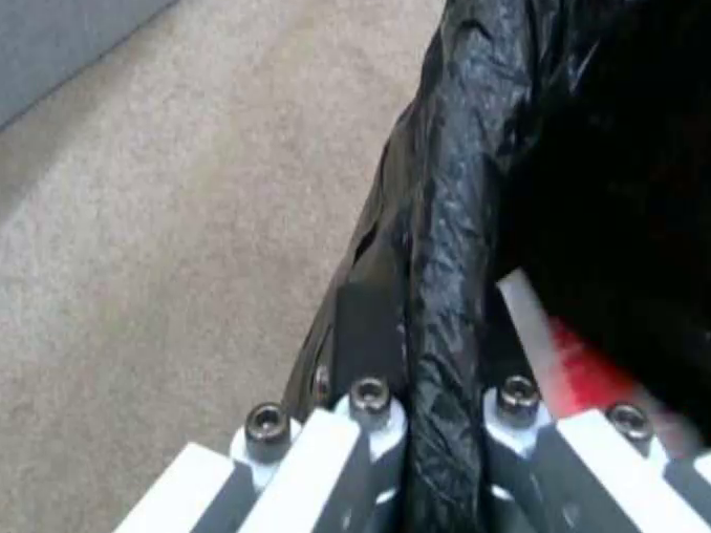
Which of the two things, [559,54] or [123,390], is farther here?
[123,390]

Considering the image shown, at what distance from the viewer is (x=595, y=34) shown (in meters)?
0.140

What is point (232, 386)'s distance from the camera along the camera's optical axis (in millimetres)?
425

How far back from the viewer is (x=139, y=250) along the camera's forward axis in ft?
1.523

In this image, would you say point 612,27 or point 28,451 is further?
point 28,451

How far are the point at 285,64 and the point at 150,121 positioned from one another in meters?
0.153

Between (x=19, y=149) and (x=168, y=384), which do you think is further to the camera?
(x=19, y=149)

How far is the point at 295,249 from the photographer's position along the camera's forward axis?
486 millimetres

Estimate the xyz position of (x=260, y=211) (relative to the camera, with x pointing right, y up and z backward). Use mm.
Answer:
(-91, 40, -498)

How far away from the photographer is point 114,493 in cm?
38.1

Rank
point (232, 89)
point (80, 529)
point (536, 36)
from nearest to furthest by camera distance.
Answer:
1. point (536, 36)
2. point (80, 529)
3. point (232, 89)

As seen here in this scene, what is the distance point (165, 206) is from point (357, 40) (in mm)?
272

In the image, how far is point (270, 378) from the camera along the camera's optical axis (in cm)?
43.3

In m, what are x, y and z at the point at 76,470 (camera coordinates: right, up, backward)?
(-0.209, -0.115, -0.384)

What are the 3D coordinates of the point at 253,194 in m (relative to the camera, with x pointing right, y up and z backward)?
(-0.099, 0.053, -0.504)

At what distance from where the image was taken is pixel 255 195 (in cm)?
50.4

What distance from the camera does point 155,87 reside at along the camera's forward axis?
540 mm

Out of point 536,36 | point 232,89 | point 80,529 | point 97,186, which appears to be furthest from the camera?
point 232,89

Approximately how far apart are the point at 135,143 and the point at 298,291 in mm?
202

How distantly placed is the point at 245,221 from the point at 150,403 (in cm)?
15.2

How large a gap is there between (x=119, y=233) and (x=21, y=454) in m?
0.158

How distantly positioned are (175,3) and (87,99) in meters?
0.138

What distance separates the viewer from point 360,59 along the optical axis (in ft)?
1.963
